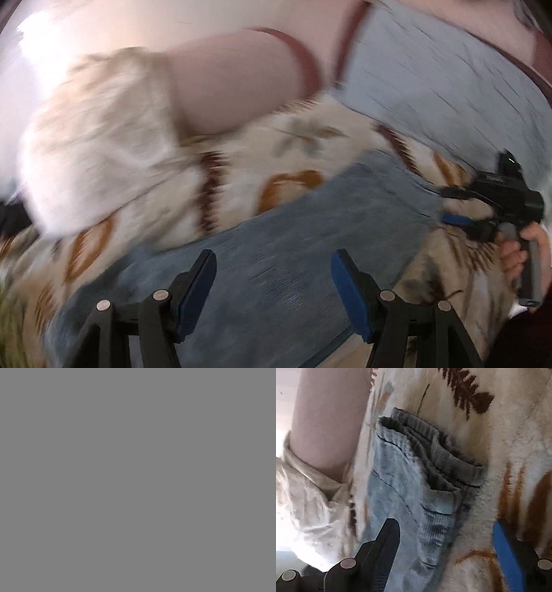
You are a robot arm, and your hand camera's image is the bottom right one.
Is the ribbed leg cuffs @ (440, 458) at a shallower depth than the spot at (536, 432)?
No.

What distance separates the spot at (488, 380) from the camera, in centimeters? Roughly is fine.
Approx. 14 cm.

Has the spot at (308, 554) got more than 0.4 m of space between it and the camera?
Yes.

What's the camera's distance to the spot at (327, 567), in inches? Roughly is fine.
Approx. 25 in.

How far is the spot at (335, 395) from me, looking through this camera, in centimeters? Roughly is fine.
Approx. 47 cm.

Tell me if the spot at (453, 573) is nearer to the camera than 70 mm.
No.

